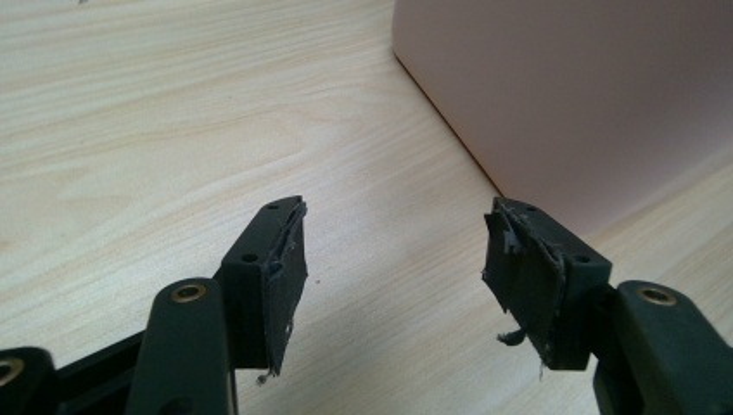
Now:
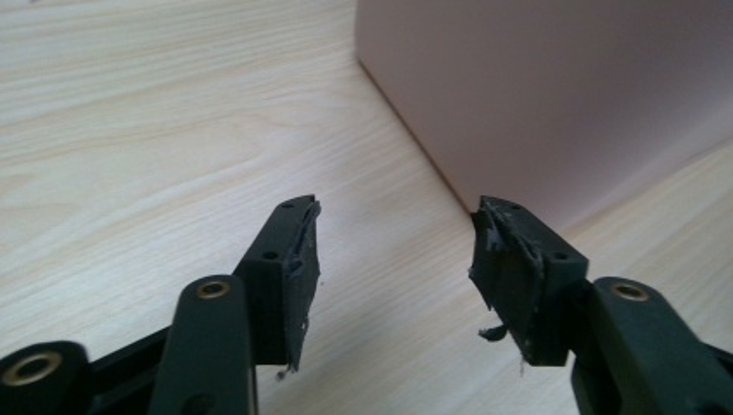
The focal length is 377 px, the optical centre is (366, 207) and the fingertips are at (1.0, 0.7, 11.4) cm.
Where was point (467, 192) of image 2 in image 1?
[508, 188]
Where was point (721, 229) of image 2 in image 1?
out of view
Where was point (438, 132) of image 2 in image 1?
[480, 125]
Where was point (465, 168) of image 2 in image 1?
[509, 161]
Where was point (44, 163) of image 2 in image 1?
[98, 157]
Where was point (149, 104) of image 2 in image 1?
[194, 100]
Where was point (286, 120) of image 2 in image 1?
[326, 115]
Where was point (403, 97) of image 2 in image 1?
[443, 91]
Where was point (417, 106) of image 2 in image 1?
[458, 99]
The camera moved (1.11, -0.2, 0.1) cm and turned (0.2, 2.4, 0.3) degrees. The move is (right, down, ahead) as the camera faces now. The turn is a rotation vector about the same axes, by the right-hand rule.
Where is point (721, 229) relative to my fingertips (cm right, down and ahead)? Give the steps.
Match in image 1: out of view, so can't triangulate
Depth by eye: about 17.9 cm
Right of the camera: about 17.1 cm
Down from the camera: about 1.0 cm
From the fingertips = (right, down, depth) - fingertips = (17.1, 1.0, 17.9) - (1.0, 0.7, 11.4) = (16.1, 0.3, 6.5) cm
Between the fingers? no
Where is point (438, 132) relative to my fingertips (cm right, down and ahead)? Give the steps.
Match in image 1: (480, 125)
Lens distortion: small
Corrected for the turn = (480, 125) rotated by (-0.2, -2.4, -0.3) degrees = (462, 127)
Shift in x = 462 - 438 = 24 px
Pixels from centre = 462 - 366 = 96 px
Depth = (focal length * move right - pixels from centre * move ahead) / shift = (377 * 1.11 - 96 * 0.1) / 24 = (418.47 - 9.6) / 24 = 408.87 / 24 = 17.0 cm
Right of the camera = (x - centre x) * depth / focal length = (438 - 366) * 17.0 / 377 = 3.2 cm
Down from the camera = (y - centre y) * depth / focal length = (132 - 207) * 17.0 / 377 = -3.4 cm
From the fingertips = (right, down, depth) - fingertips = (3.2, -3.4, 17.0) - (1.0, 0.7, 11.4) = (2.2, -4.1, 5.6) cm
Between the fingers? no
